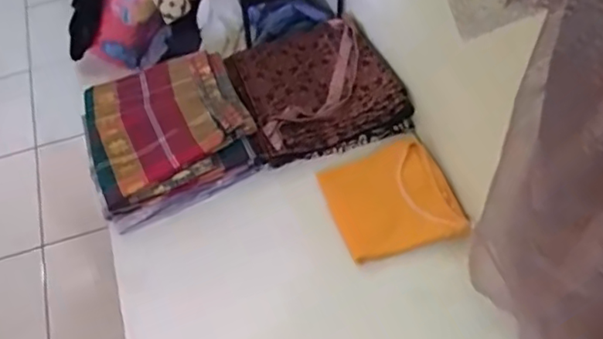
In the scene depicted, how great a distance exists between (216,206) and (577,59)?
571 mm

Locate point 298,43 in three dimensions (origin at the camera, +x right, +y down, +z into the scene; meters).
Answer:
(-0.005, -0.224, 1.068)

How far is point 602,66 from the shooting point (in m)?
0.45

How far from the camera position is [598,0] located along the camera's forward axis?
1.387ft

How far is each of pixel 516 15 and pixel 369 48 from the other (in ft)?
1.67

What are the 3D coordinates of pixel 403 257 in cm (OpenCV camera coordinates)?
(14.0, 12.1, 83.8)

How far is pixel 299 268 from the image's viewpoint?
87.5cm

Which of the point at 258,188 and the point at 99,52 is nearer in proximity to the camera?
the point at 258,188

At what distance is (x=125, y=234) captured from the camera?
88.7 centimetres

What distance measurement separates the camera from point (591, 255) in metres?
0.54

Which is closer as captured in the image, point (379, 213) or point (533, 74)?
point (533, 74)

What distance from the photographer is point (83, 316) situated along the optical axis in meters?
1.67

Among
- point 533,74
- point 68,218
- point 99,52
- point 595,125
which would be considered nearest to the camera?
point 595,125

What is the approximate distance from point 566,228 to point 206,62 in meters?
0.61

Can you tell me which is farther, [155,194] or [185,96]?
[185,96]

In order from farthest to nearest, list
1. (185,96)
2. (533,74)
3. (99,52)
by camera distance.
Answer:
1. (99,52)
2. (185,96)
3. (533,74)

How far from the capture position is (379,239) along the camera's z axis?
850 millimetres

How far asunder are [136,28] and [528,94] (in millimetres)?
1746

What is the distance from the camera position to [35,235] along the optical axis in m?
1.82

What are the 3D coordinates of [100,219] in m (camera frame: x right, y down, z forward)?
(-0.609, 0.152, 1.793)

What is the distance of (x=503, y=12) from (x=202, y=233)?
21.36 inches

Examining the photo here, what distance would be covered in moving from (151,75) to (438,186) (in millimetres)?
487

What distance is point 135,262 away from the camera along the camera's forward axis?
34.58 inches
